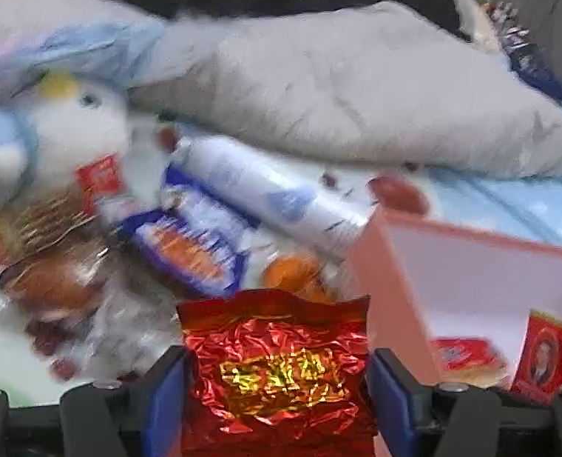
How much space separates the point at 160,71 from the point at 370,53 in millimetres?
413

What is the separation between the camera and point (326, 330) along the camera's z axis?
148 millimetres

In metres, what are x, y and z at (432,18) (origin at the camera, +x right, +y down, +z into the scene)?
(0.429, -0.591, 1.445)

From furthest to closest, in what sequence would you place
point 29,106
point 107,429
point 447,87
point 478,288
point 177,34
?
point 447,87, point 478,288, point 177,34, point 29,106, point 107,429

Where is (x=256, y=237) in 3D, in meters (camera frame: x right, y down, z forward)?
(-0.026, 0.009, 0.580)

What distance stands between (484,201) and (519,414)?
0.79m

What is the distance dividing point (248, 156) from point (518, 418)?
50.6 cm

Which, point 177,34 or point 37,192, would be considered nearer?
point 37,192

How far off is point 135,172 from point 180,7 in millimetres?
268

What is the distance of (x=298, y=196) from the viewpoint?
22.46 inches

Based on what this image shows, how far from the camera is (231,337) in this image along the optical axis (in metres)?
0.15

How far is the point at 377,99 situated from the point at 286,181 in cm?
26.0

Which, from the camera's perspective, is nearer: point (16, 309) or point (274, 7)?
point (16, 309)

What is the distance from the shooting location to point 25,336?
0.39 metres

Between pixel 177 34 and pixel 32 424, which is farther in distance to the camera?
pixel 177 34

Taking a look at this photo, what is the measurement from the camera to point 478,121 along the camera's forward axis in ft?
2.61

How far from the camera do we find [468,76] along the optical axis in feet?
2.99

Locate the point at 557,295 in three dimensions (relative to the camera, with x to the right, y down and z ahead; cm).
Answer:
(34.5, 8.4, 62.7)

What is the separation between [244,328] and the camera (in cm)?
14.8

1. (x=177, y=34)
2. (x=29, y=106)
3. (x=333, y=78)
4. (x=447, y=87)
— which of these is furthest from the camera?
(x=447, y=87)

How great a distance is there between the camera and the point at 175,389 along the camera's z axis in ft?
0.40

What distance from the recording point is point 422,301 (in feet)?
1.91

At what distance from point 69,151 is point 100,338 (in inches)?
6.41
